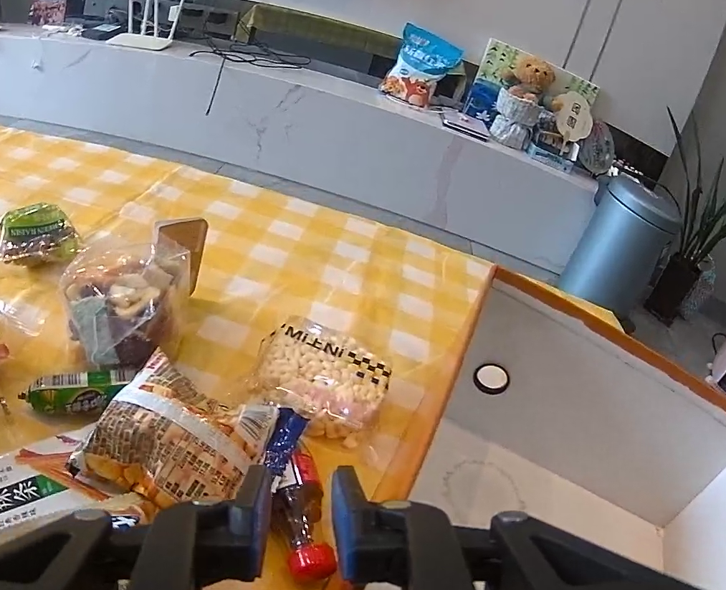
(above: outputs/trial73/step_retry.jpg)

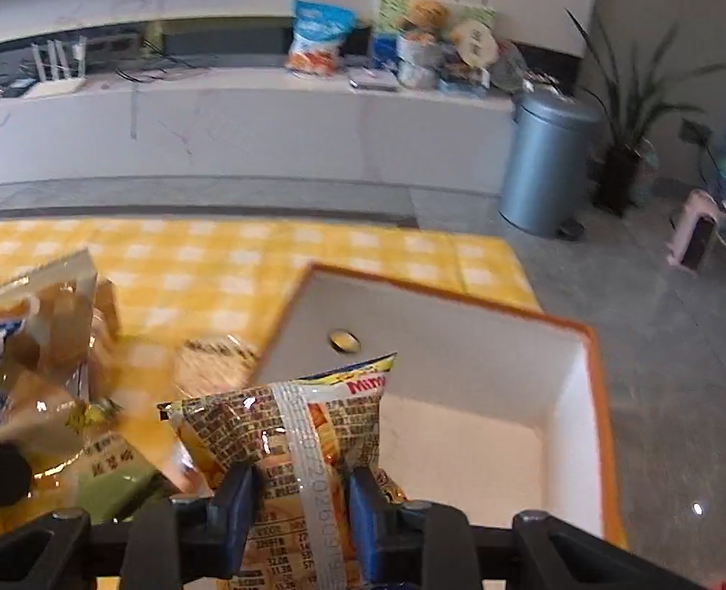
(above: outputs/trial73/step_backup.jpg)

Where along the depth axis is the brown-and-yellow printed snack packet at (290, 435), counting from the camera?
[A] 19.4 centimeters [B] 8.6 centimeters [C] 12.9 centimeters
C
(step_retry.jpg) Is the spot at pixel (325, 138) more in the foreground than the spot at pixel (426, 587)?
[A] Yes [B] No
B
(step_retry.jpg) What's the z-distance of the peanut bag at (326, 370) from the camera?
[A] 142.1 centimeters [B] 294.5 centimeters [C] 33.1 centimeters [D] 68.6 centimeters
C
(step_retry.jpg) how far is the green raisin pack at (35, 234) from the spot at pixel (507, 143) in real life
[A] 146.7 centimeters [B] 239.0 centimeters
A
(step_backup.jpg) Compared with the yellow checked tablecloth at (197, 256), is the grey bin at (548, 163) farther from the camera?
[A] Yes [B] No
A
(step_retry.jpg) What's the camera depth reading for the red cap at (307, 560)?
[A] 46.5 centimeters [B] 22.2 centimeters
B
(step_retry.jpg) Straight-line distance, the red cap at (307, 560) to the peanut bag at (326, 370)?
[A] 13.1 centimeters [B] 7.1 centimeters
A
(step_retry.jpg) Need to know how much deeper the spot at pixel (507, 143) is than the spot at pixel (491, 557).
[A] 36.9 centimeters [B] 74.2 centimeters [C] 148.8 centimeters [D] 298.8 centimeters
C
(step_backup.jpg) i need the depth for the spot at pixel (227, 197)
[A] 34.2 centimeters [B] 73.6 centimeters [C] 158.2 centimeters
C
